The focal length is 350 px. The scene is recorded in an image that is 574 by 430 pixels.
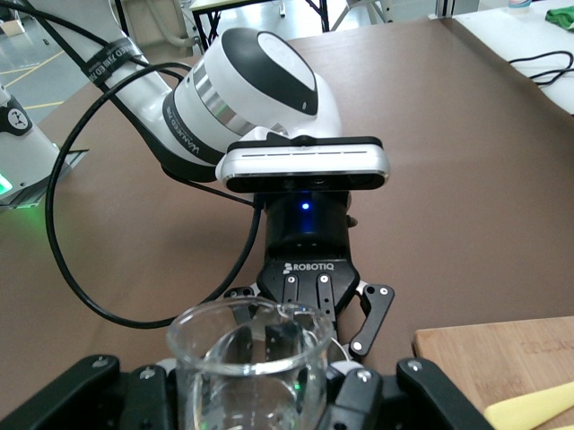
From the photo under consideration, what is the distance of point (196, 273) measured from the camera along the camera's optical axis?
1.445ft

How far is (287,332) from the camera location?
0.142 metres

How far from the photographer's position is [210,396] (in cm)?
9.4

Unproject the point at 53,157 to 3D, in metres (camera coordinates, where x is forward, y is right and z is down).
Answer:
(0.699, -0.480, -0.121)

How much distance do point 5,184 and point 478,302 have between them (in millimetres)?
792

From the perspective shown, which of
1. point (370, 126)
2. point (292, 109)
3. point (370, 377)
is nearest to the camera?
point (370, 377)

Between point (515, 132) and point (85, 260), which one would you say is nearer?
point (85, 260)

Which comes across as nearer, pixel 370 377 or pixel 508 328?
pixel 370 377

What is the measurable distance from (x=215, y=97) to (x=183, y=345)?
202 mm

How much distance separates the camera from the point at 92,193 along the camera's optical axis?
625mm

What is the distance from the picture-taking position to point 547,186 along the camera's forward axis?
452 millimetres

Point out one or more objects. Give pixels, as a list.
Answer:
- clear glass cup (247,368)

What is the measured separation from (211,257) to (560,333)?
37.5 cm

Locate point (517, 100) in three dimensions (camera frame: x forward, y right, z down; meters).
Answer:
(0.626, 0.416, -0.211)

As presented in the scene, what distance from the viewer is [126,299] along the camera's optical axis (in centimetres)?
42.7

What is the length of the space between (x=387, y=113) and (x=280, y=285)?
53.2 cm

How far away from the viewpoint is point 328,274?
240 millimetres

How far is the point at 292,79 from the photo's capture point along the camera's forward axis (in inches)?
10.79
